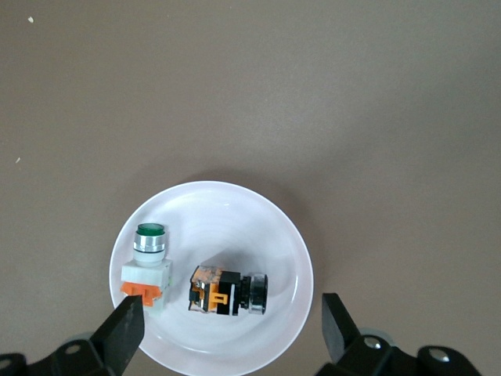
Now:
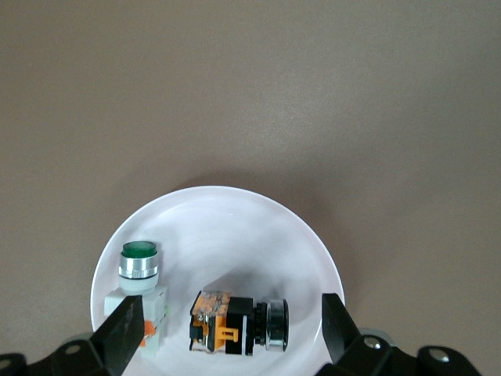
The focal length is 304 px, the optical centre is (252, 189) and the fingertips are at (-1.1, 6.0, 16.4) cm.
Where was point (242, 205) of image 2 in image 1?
[235, 198]
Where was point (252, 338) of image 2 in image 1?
[238, 302]
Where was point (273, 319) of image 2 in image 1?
[255, 288]
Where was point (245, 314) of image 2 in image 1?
[233, 283]
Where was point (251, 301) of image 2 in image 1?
[239, 274]
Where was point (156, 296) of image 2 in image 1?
[163, 267]
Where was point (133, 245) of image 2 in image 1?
[146, 226]
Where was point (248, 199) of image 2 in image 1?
[241, 193]
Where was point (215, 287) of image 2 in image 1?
[210, 263]
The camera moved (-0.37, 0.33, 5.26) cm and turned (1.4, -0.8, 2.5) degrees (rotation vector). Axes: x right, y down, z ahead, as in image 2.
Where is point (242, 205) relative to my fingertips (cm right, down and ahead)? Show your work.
Match in image 1: (235, 198)
Lens distortion: small
With the camera's turn undone = (235, 198) rotated by (-1.4, 0.8, -2.5) degrees = (240, 206)
Parallax in x = 240 - 242 = -2 px, too small to triangulate
Depth by eye ≈ 22.2 cm
Right of the camera = (x - centre x) × depth / focal length = (242 - 252) × 22.2 / 304 = -0.7 cm
Down from the camera = (y - centre y) × depth / focal length = (205 - 189) × 22.2 / 304 = 1.2 cm
From the fingertips = (right, down, depth) - fingertips = (-0.7, 1.2, 22.2) - (-1.1, 6.0, 16.4) = (0.4, -4.8, 5.8) cm
Between the fingers? no
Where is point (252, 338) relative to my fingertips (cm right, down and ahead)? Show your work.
Match in image 1: (238, 302)
Lens distortion: small
With the camera's turn undone = (238, 302) rotated by (-1.4, 0.8, -2.5) degrees = (247, 311)
Parallax in y = 311 - 338 = -27 px
Pixels from centre = 311 - 189 = 122 px
Depth = (focal length × move down - pixels from centre × move ahead) / parallax = (304 × 0.33 - 122 × 5.26) / (-27) = (100.32 - 641.72) / (-27) = -541.4 / (-27) = 20.1 cm
Right of the camera = (x - centre x) × depth / focal length = (252 - 252) × 20.1 / 304 = 0.0 cm
Down from the camera = (y - centre y) × depth / focal length = (338 - 189) × 20.1 / 304 = 9.9 cm
From the fingertips = (right, down, depth) - fingertips = (0.0, 9.9, 20.1) - (-1.1, 6.0, 16.4) = (1.1, 3.9, 3.7) cm
Between the fingers? no
